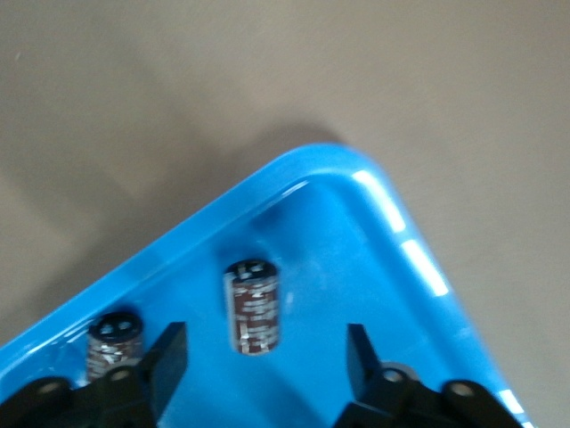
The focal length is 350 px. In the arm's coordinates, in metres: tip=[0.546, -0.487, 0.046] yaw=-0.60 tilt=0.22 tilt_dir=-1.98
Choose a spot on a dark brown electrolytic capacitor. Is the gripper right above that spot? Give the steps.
Dark brown electrolytic capacitor: pixel (251, 306)
Going straight down, the gripper lands at: (266, 317)
Gap right in the image ≈ -0.008 m
Gap up in the image ≈ 0.008 m
Image right, in the arm's axes = (cos(yaw), sin(yaw)) = (cos(-0.60), sin(-0.60)) = (0.825, -0.565)
Image up, in the arm's axes = (-sin(yaw), cos(yaw)) = (0.565, 0.825)
Move = gap right × image right + gap up × image up = -0.008 × (0.825, -0.565) + 0.008 × (0.565, 0.825) = (-0.002, 0.011) m
Target = tip + move = (0.546, -0.487) + (-0.002, 0.011) = (0.544, -0.476) m
Length of the move = √((-0.002)² + 0.011²) = 0.011 m
Lined up (within 0.02 m)? 0.011 < 0.02, so yes
